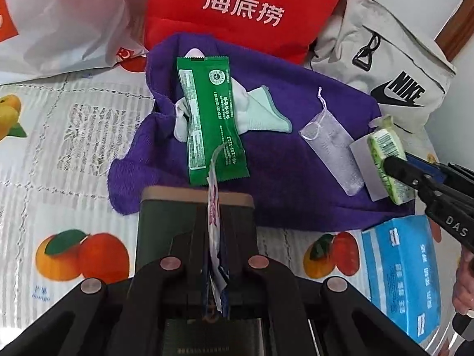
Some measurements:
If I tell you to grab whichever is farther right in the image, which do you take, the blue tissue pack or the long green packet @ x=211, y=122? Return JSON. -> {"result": "the blue tissue pack"}
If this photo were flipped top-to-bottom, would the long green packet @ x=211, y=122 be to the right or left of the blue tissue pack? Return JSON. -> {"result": "left"}
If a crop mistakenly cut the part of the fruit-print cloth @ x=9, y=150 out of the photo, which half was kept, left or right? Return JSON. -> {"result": "right"}
